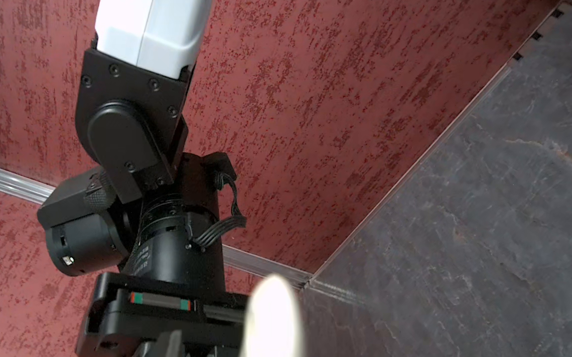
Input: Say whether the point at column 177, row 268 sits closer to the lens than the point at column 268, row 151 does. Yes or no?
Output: yes
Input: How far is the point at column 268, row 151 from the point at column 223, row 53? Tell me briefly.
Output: About 21.4 cm.
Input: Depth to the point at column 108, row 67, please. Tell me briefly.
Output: 16.3 cm or so.
